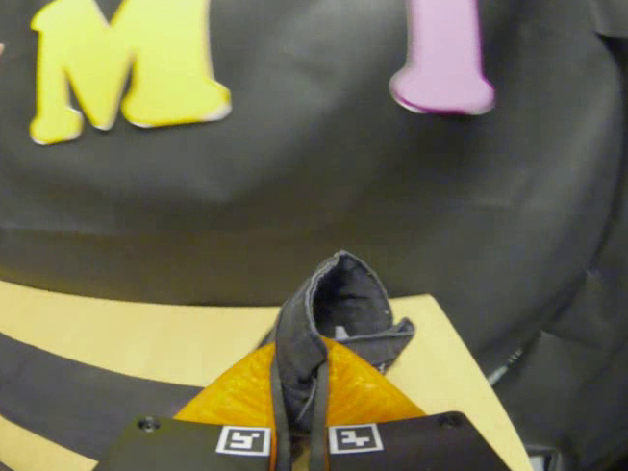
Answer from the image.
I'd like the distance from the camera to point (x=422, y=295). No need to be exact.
Approximately 52 centimetres
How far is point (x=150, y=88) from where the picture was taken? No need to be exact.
Approximately 34 centimetres
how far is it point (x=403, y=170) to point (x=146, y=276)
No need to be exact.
Approximately 47 centimetres
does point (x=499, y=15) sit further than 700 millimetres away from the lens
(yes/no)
No
